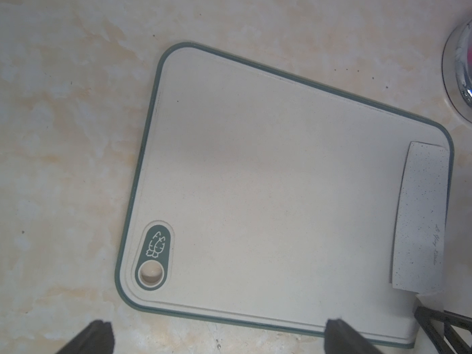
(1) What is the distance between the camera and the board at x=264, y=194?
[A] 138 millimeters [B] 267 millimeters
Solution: [B] 267 millimeters
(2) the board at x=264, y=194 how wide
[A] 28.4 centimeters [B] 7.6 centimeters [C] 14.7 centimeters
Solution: [A] 28.4 centimeters
